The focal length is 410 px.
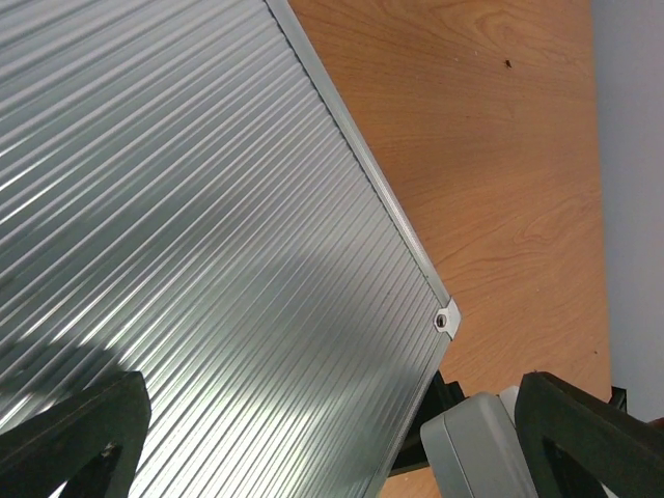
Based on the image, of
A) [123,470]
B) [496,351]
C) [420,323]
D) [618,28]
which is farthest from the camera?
[618,28]

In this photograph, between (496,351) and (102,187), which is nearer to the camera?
(102,187)

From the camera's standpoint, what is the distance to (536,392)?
8.7 centimetres

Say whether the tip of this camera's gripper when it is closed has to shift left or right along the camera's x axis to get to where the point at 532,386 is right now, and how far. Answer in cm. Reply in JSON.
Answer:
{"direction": "right", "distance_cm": 4.4}

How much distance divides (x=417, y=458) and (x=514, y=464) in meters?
0.10

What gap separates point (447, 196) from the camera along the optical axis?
0.30 m

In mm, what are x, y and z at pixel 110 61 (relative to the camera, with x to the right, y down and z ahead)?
(-53, -46, 98)

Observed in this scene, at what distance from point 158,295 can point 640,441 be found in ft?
0.33

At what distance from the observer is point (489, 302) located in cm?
35.1

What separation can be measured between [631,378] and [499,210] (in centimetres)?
54.2

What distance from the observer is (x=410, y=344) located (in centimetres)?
16.9

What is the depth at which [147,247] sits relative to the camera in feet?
0.33

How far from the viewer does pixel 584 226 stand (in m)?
0.55

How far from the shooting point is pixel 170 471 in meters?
0.10

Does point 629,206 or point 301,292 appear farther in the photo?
point 629,206

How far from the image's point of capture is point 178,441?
10.1 centimetres

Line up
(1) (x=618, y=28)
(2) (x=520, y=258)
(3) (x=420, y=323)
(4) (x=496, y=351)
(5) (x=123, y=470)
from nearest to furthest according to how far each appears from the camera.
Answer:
1. (5) (x=123, y=470)
2. (3) (x=420, y=323)
3. (4) (x=496, y=351)
4. (2) (x=520, y=258)
5. (1) (x=618, y=28)

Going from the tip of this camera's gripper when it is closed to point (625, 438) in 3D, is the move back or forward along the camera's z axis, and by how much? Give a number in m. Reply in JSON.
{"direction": "back", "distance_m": 0.033}

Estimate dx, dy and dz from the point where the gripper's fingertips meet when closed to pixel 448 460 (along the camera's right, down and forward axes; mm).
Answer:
(32, 22, 13)

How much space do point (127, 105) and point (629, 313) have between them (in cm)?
80.0

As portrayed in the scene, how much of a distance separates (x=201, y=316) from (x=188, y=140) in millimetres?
48

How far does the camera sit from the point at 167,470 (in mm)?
99

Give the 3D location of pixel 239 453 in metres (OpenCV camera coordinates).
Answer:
(-0.025, 0.056, 0.111)

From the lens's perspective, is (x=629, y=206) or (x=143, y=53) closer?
(x=143, y=53)

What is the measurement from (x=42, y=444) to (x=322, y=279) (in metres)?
0.09

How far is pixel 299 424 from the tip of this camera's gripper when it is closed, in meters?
0.04

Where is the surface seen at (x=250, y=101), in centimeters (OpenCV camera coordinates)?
(-2.4, -4.7, 12.5)
